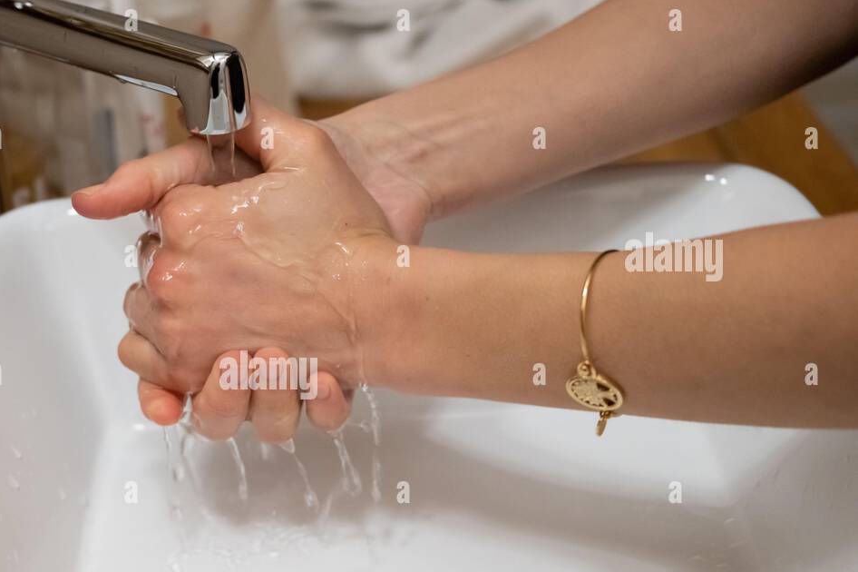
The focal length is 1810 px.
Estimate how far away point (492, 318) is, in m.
0.674
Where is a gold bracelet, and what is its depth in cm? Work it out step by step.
Position in the image: (588, 372)
Endpoints: (593, 259), (598, 434)
Size in the image = √((598 - 593)² + (434 - 259)²) = 175 px
True size ≈ 6.4 cm
Depth = focal length · true size / size in the image = 1810 · 6.4 / 175 = 66.2 cm
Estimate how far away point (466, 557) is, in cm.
73.3
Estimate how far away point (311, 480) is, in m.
0.774
